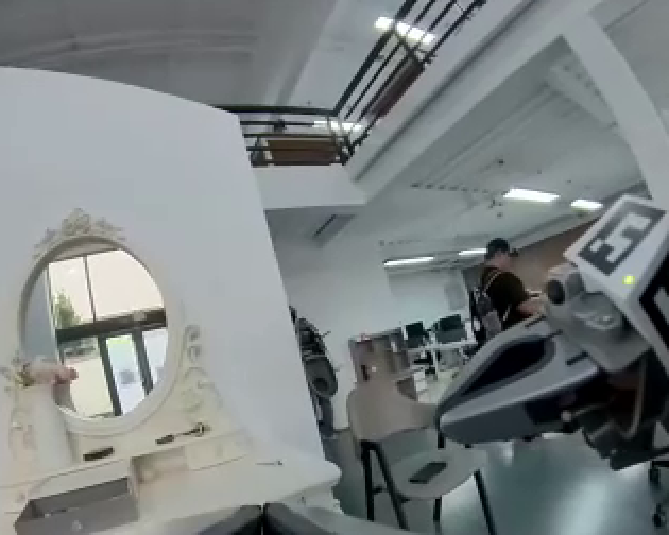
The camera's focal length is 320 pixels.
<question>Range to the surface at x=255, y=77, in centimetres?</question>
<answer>That's 387.4 centimetres.</answer>
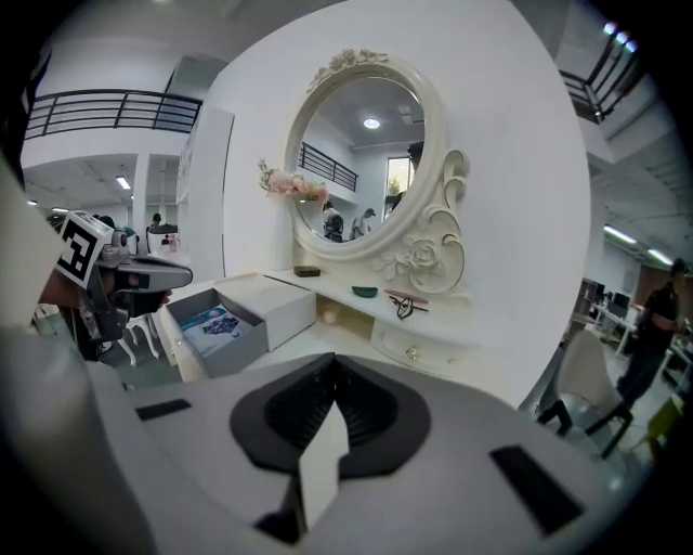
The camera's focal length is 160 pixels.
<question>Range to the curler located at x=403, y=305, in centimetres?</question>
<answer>That's 26.8 centimetres.</answer>
